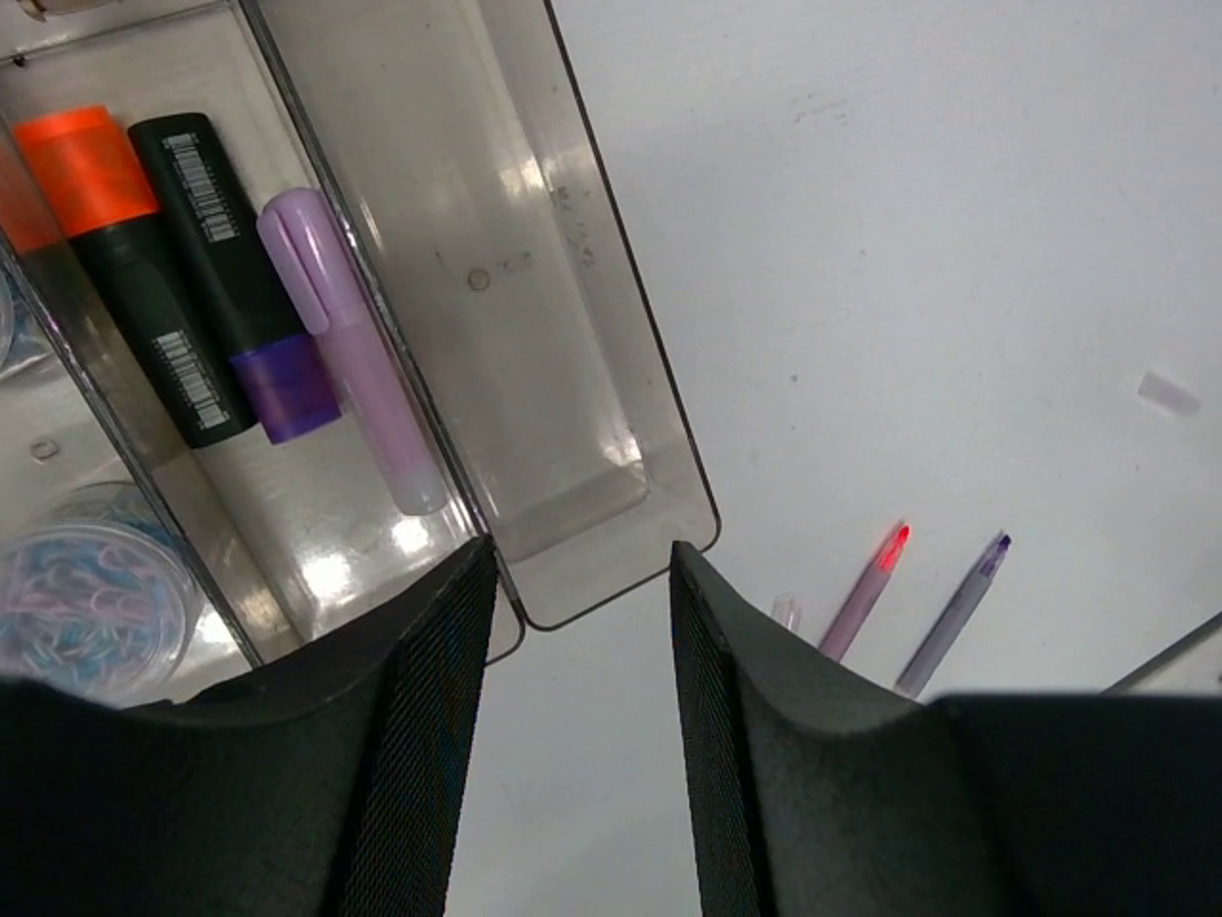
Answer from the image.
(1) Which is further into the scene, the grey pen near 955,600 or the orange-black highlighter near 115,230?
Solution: The grey pen.
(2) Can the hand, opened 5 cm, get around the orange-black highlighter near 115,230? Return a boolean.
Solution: True
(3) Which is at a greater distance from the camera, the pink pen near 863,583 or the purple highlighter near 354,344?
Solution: The pink pen.
